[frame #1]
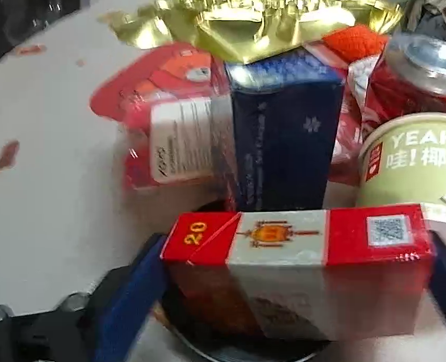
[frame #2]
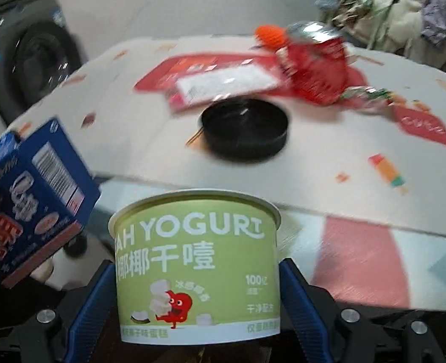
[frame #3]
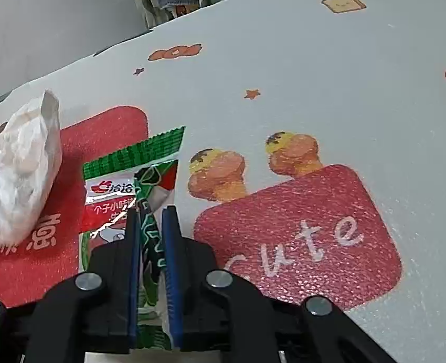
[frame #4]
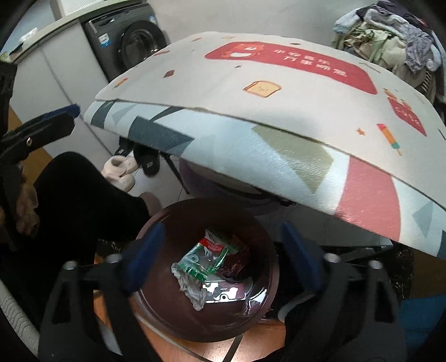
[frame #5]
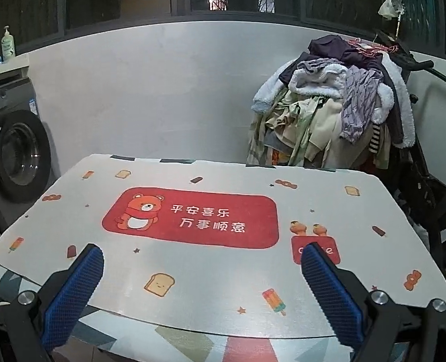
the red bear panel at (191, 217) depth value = 52 cm
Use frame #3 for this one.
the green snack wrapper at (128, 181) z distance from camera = 13 cm
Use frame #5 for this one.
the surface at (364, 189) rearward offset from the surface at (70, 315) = 54 cm
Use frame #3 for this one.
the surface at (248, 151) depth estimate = 20 cm
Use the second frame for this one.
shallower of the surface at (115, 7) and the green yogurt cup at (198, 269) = The green yogurt cup at (198, 269)
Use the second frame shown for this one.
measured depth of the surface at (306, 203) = 20 cm
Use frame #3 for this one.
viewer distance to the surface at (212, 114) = 23 cm
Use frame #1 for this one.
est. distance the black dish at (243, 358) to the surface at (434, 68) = 15 cm
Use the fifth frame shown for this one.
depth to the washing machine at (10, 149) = 93 cm
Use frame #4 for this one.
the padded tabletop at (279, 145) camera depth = 15 cm
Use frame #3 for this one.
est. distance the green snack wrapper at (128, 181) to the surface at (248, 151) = 9 cm
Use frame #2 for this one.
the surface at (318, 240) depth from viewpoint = 18 cm
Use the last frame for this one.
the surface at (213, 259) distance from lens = 42 cm
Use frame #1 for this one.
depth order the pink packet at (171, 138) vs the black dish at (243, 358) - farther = The pink packet
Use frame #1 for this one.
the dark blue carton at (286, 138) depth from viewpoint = 11 cm
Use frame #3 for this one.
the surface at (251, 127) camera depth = 21 cm
